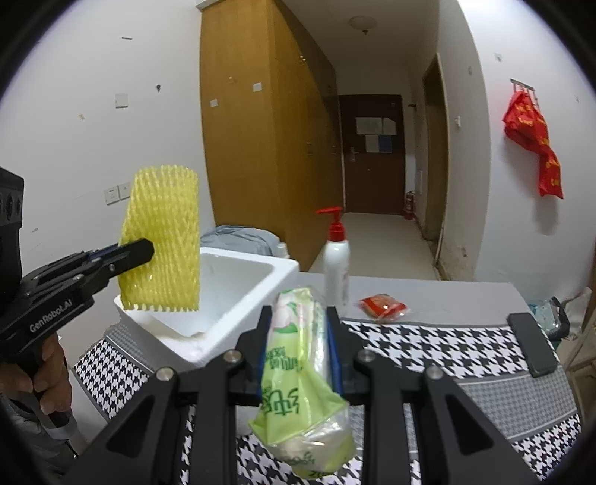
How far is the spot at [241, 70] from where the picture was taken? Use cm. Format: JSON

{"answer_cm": 111.6}

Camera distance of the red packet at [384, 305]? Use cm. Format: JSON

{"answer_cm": 38.5}

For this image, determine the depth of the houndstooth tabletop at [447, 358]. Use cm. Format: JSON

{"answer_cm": 27.3}

